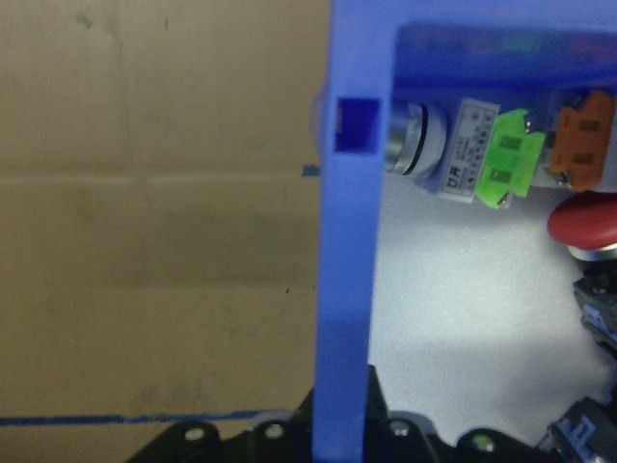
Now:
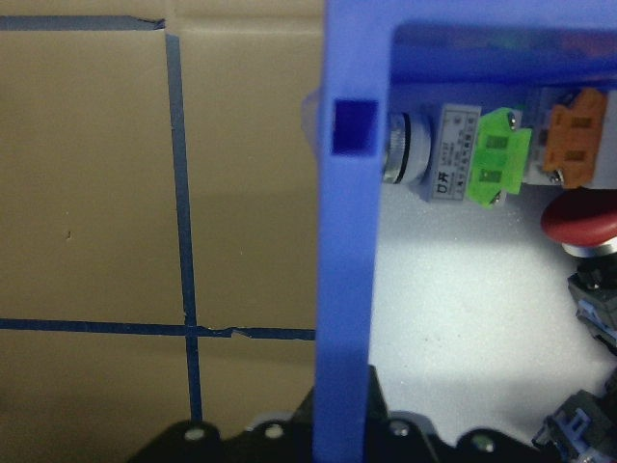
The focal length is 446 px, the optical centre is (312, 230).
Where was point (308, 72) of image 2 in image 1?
out of view
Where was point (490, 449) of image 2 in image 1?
on the gripper
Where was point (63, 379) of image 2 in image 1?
out of view
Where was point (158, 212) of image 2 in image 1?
out of view
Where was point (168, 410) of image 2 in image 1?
out of view
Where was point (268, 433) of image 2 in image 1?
on the gripper
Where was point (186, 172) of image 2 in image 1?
out of view
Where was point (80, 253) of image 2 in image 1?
out of view
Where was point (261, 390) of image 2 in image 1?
out of view
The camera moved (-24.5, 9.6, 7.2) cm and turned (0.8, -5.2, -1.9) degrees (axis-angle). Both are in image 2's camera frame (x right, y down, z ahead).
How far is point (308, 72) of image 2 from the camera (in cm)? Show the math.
Same point in image 1: out of view, so can't triangulate
Estimated depth ≈ 32.3 cm
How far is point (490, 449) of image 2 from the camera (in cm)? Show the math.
Same point in image 1: it moves with the camera, so can't triangulate
Estimated depth ≈ 10.2 cm
